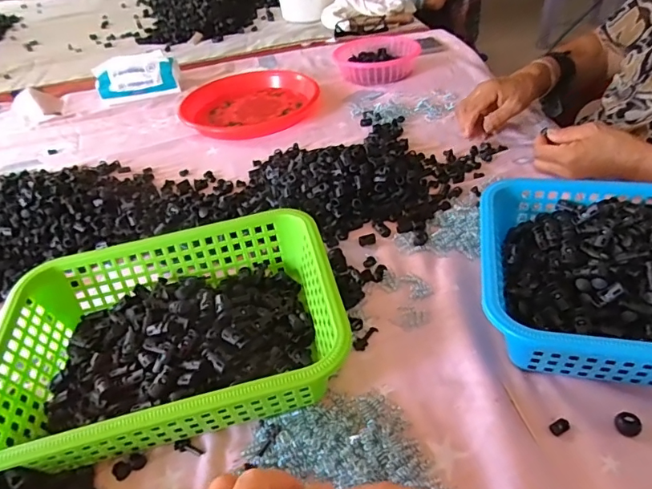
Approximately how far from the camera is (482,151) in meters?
0.694

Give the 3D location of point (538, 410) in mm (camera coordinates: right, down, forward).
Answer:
(175, 136, 389)

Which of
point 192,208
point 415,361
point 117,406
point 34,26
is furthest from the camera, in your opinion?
point 34,26

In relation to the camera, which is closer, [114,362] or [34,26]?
[114,362]

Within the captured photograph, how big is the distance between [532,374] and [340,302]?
7.09 inches

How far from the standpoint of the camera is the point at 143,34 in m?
1.350

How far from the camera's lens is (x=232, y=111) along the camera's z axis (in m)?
0.902

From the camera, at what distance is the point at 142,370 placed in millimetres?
411

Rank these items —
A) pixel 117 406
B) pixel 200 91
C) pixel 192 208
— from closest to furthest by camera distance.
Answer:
pixel 117 406 < pixel 192 208 < pixel 200 91

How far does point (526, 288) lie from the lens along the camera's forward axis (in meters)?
0.446

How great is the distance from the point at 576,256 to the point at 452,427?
0.191 meters

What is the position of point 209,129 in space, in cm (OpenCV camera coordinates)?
(-20.7, -20.5, 84.3)

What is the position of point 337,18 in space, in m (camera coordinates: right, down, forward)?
(0.029, -0.593, 1.239)

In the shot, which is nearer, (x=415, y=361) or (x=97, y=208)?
(x=415, y=361)

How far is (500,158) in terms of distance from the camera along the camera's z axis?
2.251 ft

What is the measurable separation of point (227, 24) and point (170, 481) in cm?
119.7

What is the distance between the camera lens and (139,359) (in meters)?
0.420

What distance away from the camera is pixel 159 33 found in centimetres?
132.0

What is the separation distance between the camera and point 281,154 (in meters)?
0.743

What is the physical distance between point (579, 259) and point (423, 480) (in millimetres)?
237

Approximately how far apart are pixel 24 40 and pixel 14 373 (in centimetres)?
139.3

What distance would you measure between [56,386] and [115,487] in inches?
4.48

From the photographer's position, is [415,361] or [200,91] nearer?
[415,361]
